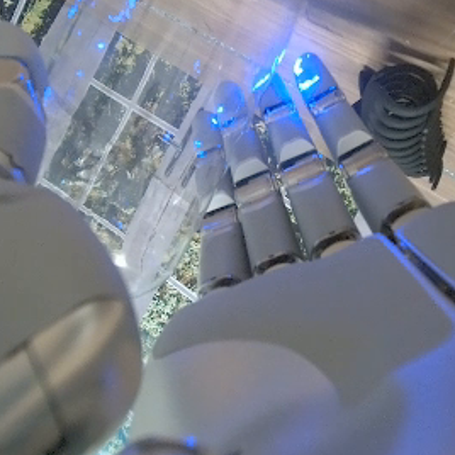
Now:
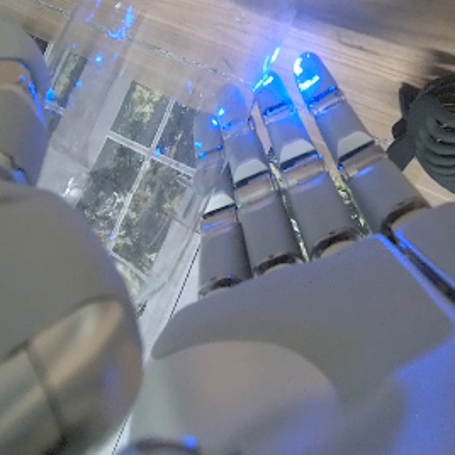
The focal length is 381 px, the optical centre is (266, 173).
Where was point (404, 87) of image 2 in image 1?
[365, 70]
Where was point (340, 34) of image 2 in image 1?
[308, 12]
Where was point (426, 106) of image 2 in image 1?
[375, 91]
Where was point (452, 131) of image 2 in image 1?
[396, 117]
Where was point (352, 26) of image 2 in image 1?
[318, 6]
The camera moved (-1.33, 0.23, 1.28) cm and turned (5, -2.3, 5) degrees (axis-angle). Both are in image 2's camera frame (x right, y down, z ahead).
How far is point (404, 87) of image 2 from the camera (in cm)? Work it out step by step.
In image 1: (365, 70)
Lens distortion: small, but non-square pixels can throw off triangulation
Estimated depth ≈ 20.5 cm
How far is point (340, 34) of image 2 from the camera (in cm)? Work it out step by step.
In image 1: (308, 12)
Lens distortion: small, but non-square pixels can throw off triangulation
Estimated depth ≈ 19.0 cm
